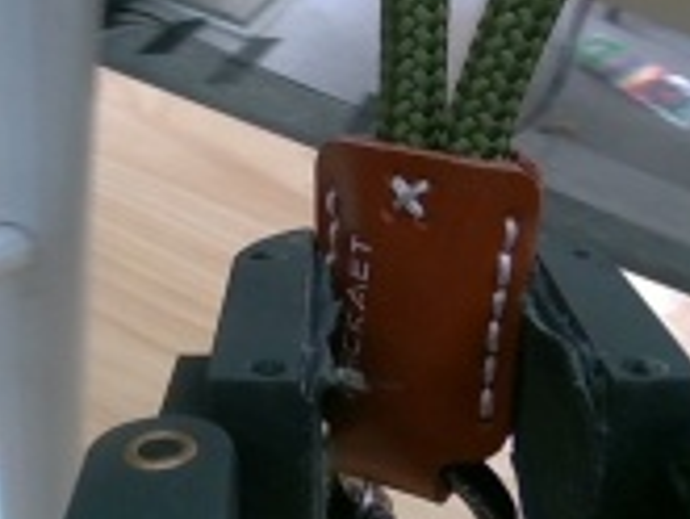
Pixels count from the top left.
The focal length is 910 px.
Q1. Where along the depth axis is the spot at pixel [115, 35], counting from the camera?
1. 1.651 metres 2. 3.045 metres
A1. 1.

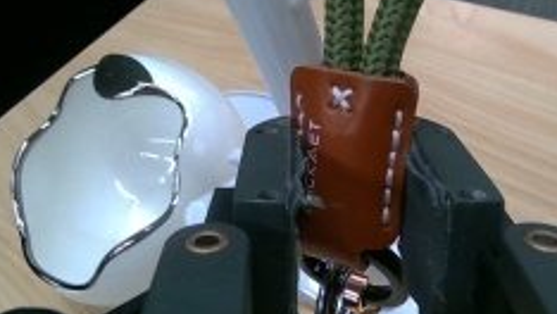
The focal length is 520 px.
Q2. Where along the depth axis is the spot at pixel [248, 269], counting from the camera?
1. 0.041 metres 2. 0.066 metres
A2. 2.

